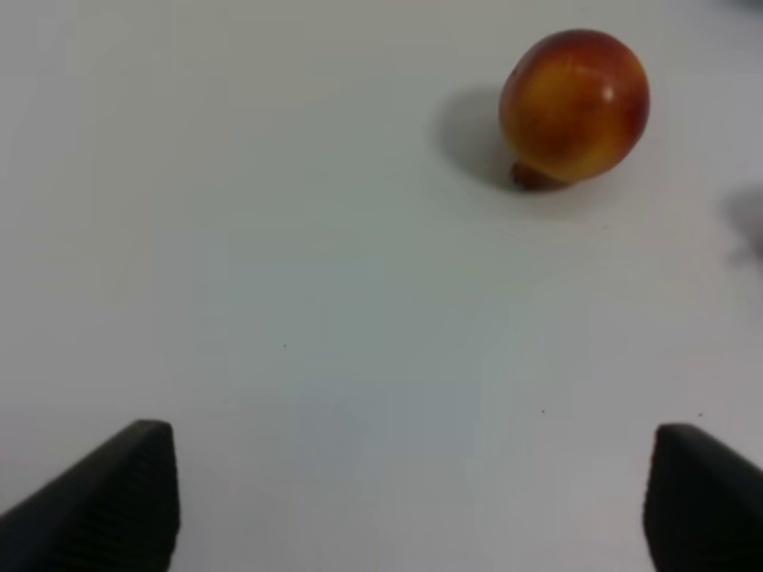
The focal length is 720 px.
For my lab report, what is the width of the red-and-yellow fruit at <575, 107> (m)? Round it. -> 0.08 meters or so.
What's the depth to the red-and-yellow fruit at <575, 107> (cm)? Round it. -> I'd estimate 36 centimeters.
